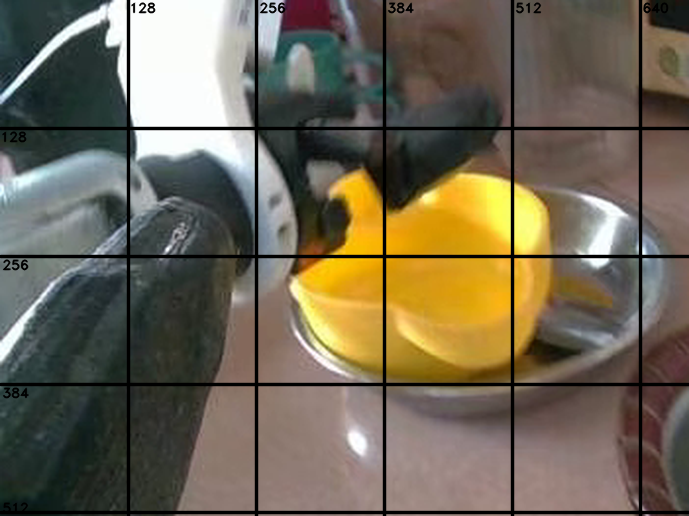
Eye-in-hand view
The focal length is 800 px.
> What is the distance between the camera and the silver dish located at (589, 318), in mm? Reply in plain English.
Relative to the camera, the silver dish located at (589, 318) sits at a depth of 315 millimetres.
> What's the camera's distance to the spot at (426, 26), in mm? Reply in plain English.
The distance from the camera to the spot at (426, 26) is 477 millimetres.
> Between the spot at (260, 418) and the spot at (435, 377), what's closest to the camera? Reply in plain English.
Of the spot at (260, 418) and the spot at (435, 377), the one in front from the camera's view is the spot at (435, 377).
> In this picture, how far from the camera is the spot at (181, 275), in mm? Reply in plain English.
In camera coordinates, the spot at (181, 275) has a depth of 85 millimetres.
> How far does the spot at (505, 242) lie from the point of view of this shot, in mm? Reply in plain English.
The picture puts the spot at (505, 242) at a depth of 324 millimetres.
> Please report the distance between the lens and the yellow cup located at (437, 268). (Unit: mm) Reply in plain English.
The camera sees the yellow cup located at (437, 268) at a depth of 338 millimetres.
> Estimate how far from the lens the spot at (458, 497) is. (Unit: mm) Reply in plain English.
The spot at (458, 497) lies at roughly 279 millimetres from the camera.
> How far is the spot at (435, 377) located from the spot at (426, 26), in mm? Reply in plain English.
The distance of the spot at (435, 377) from the spot at (426, 26) is about 264 millimetres.
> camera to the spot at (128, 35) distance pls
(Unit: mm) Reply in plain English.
The spot at (128, 35) has a depth from the camera of 265 millimetres.
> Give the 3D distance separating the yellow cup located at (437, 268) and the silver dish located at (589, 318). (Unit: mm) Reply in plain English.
As the crow flies, the yellow cup located at (437, 268) to the silver dish located at (589, 318) is 67 millimetres.
